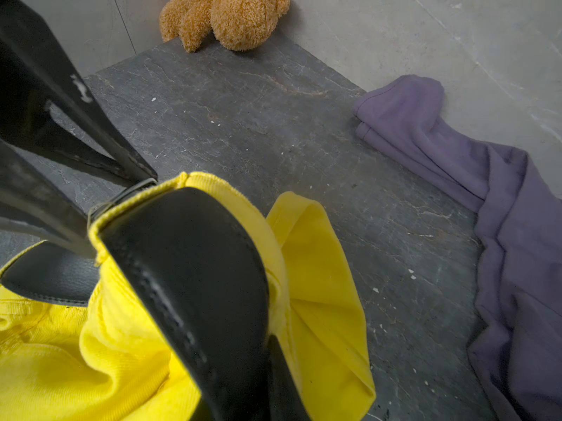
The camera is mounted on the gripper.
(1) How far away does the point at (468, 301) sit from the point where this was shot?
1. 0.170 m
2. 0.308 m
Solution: 2
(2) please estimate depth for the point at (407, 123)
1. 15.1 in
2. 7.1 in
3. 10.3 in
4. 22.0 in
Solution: 1
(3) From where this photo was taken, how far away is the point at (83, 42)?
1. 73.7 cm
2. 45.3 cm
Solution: 2
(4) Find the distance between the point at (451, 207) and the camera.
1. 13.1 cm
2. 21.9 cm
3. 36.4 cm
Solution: 3
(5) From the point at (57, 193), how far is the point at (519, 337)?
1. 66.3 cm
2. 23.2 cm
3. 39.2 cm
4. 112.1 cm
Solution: 3
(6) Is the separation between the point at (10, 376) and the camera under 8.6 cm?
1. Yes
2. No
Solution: 2
